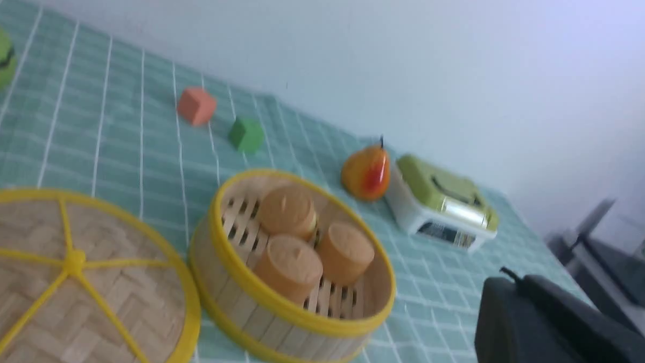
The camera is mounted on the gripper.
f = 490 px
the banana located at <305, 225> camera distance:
Not in frame
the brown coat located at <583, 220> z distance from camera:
No brown coat visible
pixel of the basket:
<279, 323>
